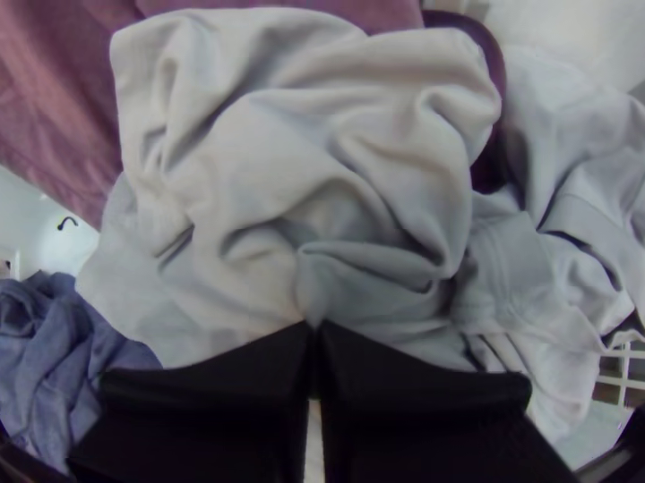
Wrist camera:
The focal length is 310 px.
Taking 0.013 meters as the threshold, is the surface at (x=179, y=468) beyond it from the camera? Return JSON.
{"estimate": true}
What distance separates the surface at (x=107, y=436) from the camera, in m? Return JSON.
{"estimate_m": 0.031}
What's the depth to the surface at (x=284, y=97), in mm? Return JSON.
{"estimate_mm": 86}
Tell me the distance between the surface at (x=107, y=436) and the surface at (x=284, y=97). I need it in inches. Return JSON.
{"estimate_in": 3.7}
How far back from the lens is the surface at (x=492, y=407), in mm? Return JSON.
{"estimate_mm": 37}
